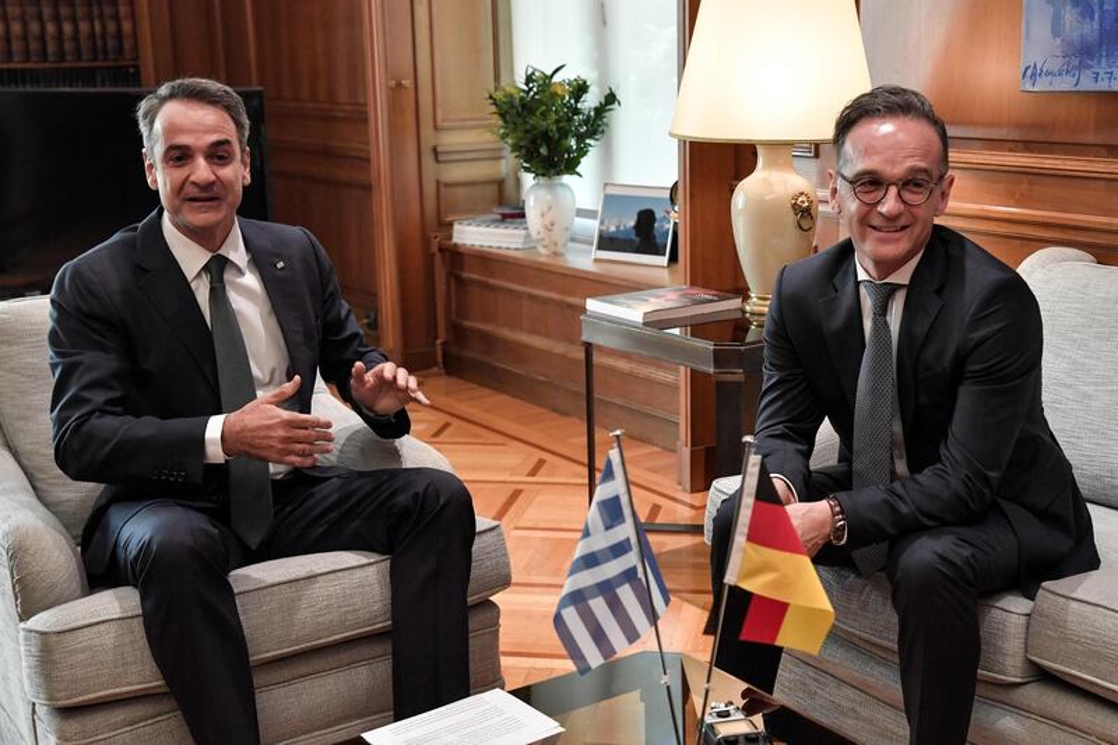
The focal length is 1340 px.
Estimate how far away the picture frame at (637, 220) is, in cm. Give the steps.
Opposite edges: (633, 185), (633, 264)
Physical span ≈ 26.1 cm
Apparent span = 264 - 185 = 79 px
Depth = focal length * physical span / apparent span = 1340 * 26.1 / 79 = 442.7 cm
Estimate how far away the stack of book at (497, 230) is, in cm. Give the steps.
Opposite edges: (451, 230), (530, 235)
Physical span ≈ 28.8 cm
Apparent span = sqrt((530 - 451)^2 + (235 - 230)^2) = 79 px
Depth = focal length * physical span / apparent span = 1340 * 28.8 / 79 = 488.5 cm
